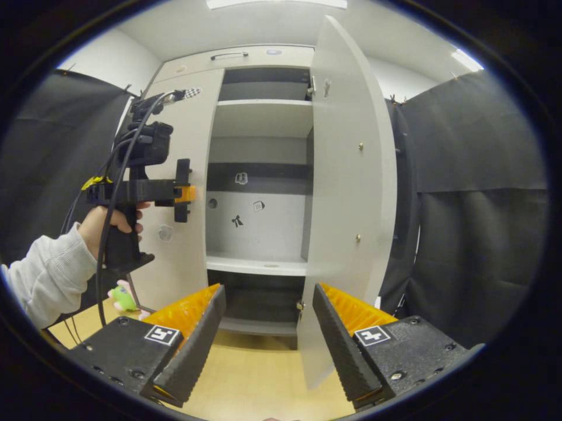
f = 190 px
Pixel column 355, row 208 appears at a camera distance of 15.8cm.
The straight-line distance between pixel column 387, row 130 and pixel column 411, row 183 is 94.1cm.
In camera coordinates, pixel column 196, row 347 has a depth of 6.4cm.
The camera sees pixel column 219, row 130 at a depth of 49.5cm.
